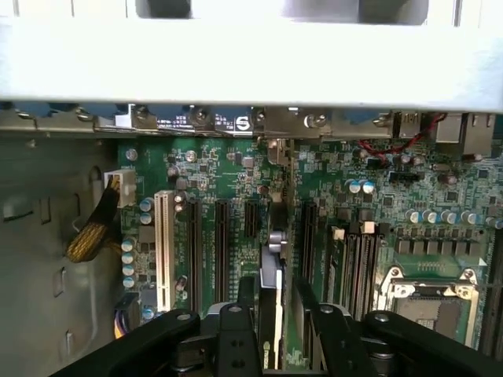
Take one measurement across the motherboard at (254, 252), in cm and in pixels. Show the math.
True size ≈ 27.1 cm
Edge pixels: (122, 251), (492, 254)
Size in pixels = √((492 - 122)² + (254 - 251)²) = 370 px
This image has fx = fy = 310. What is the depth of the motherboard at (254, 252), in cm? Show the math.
Depth = focal length · true size / size in pixels = 310 · 27.1 / 370 = 22.7 cm
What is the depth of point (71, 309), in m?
0.179
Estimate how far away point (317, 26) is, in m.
0.063
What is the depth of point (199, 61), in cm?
6.4
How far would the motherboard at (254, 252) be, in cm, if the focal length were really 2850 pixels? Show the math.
Depth = focal length · true size / size in pixels = 2850 · 27.1 / 370 = 208.7 cm
